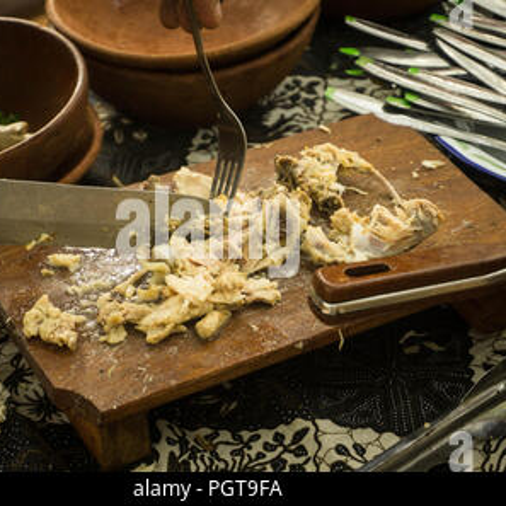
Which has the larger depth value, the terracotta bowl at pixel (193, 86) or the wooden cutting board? terracotta bowl
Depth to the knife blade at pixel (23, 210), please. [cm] 66.8
